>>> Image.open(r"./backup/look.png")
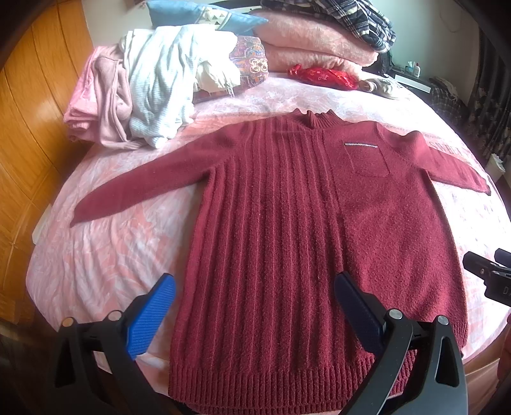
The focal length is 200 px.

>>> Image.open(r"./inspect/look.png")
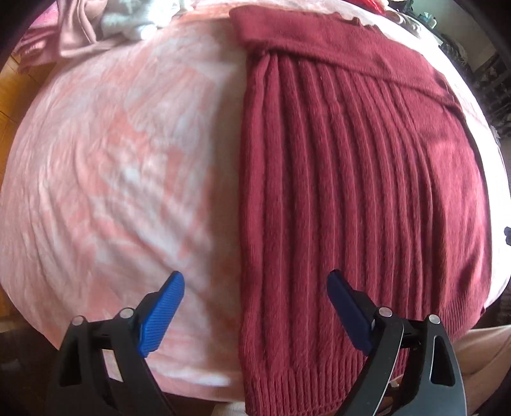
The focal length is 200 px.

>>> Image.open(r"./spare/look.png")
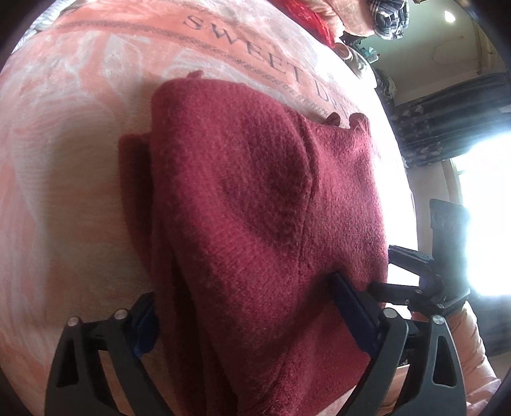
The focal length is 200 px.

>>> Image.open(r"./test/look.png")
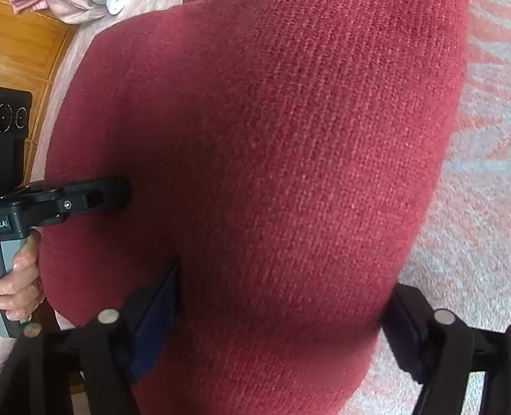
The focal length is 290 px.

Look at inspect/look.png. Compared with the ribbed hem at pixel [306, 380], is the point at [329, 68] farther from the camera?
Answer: yes
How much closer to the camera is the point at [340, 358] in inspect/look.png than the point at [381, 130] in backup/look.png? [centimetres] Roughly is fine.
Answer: 27 centimeters
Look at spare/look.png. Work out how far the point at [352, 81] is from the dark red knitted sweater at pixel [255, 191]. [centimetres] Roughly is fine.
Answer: 61 centimeters
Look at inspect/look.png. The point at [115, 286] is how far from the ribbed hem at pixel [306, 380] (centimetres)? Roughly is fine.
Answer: 19 centimeters
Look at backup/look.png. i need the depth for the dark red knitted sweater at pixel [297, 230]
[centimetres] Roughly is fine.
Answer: 28 centimeters
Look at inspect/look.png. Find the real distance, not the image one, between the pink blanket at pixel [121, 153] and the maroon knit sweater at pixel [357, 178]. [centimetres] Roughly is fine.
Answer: 23 centimeters
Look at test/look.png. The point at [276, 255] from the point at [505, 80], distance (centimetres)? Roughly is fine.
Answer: 12 centimeters
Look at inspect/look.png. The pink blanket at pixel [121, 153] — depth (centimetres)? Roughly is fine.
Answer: 16 centimeters
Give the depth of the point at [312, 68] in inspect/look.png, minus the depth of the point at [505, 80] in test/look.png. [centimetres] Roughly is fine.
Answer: 9 centimeters
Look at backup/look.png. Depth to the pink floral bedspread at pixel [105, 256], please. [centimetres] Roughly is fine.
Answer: 30 centimeters
